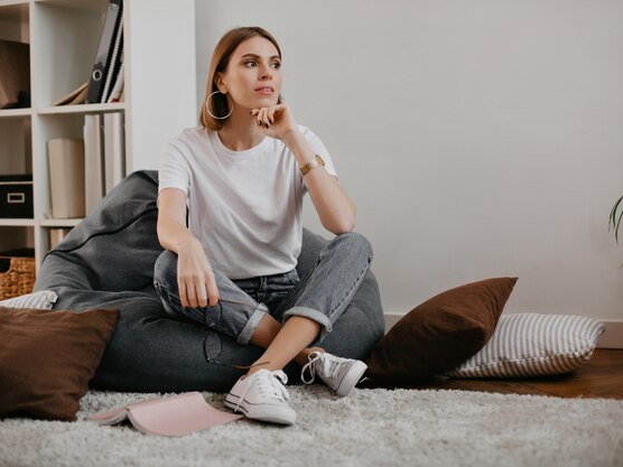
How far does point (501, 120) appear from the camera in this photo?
2904 millimetres

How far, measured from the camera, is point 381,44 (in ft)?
9.97

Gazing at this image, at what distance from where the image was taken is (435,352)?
2110 millimetres

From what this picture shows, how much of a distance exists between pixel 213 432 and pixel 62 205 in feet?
5.84

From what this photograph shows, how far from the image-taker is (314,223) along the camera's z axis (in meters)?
3.21

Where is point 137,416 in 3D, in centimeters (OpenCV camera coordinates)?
(-36, 38, 167)

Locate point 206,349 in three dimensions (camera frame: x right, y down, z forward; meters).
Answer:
(-0.26, 0.29, 2.01)

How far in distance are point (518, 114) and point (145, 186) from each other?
4.38 feet

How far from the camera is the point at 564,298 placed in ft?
9.42

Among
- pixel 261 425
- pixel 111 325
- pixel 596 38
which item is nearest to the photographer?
pixel 261 425

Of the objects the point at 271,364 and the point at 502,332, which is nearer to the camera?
the point at 271,364

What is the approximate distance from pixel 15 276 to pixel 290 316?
171 cm

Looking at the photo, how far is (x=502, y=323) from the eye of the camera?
7.73ft

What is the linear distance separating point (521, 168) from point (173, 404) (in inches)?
65.7

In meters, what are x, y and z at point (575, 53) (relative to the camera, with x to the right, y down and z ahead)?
(0.92, -0.63, 2.80)

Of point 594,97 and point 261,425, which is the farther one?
point 594,97

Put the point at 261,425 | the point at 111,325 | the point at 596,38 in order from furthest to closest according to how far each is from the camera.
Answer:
the point at 596,38, the point at 111,325, the point at 261,425

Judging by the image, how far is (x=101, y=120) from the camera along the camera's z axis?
10.2 ft

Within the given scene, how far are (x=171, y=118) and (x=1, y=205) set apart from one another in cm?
83

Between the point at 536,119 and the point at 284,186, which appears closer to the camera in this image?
the point at 284,186

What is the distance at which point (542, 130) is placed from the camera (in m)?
2.86

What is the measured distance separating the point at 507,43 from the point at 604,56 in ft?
1.10

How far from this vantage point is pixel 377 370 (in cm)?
213
